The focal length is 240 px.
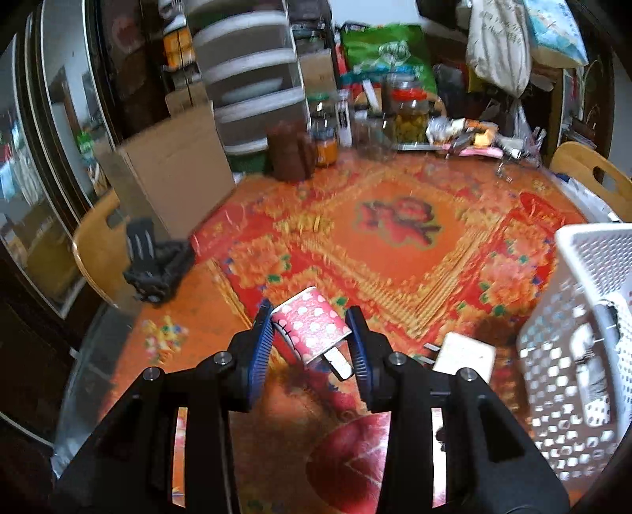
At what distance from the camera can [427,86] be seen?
88.3cm

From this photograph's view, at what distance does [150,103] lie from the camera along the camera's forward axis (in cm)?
86.3

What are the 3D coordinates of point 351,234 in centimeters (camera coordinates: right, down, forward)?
(6.3, -2.6, 36.3)

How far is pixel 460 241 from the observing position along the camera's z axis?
1.026ft

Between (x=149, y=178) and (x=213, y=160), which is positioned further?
(x=213, y=160)

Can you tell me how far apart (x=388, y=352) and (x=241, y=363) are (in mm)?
52

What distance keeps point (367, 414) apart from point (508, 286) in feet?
0.79

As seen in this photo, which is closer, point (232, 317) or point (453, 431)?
point (453, 431)

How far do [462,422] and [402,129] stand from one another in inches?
26.10

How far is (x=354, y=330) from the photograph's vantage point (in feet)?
0.33

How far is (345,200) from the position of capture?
43.7 centimetres

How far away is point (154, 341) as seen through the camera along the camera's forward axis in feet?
0.87

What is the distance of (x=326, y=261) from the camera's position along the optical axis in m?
0.33

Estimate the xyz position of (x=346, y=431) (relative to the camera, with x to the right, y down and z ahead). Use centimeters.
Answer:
(3.3, 15.9, 17.0)

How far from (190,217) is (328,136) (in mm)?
360

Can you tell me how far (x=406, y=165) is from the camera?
20.37 inches

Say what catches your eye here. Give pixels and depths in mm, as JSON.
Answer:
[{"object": "pink dotted charger", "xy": [310, 330], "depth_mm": 107}, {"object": "table", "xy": [395, 253], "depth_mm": 320}]

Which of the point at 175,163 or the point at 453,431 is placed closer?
the point at 453,431
